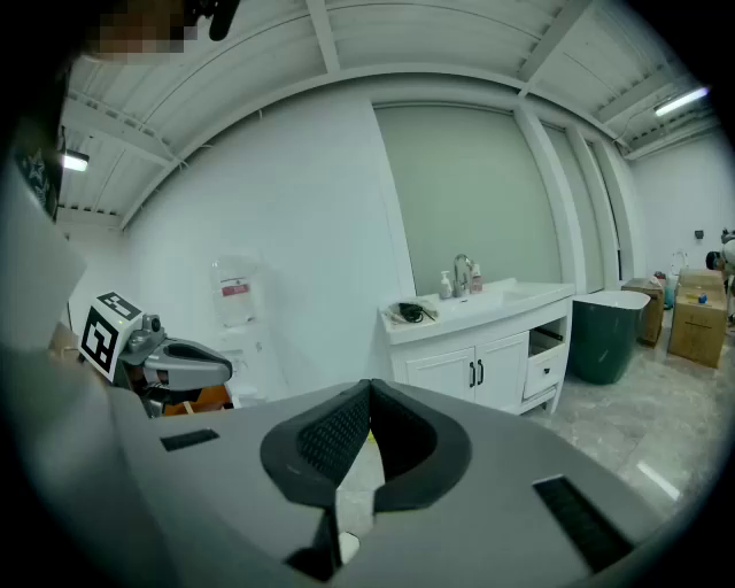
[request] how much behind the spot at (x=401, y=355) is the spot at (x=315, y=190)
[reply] 17.2 inches
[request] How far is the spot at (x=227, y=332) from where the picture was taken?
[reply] 35.1 inches
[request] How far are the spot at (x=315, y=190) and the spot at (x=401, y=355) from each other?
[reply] 45.7 inches
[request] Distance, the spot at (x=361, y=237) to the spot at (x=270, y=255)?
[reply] 25.9 inches
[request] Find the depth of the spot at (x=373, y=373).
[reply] 45.6 inches
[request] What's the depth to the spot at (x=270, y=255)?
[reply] 44.3 inches
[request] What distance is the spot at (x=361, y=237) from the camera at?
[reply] 42.7 inches
